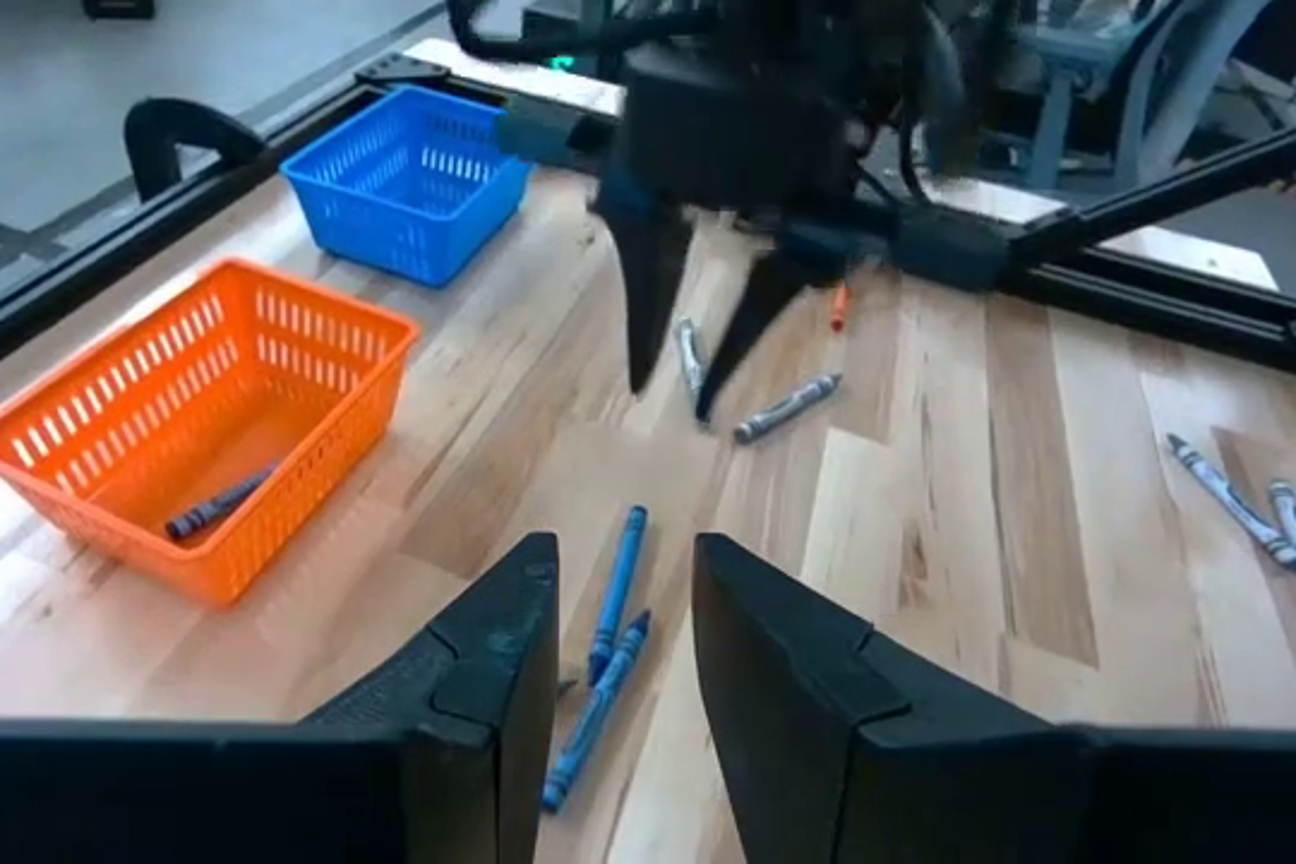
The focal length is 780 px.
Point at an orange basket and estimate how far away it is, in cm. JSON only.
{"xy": [238, 385], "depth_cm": 40.1}
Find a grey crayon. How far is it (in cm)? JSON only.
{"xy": [814, 392], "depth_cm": 43.8}
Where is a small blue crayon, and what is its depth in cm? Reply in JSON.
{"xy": [613, 610], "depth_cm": 32.6}
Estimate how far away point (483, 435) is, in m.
0.40
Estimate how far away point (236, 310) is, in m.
0.39
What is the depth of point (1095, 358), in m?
0.50
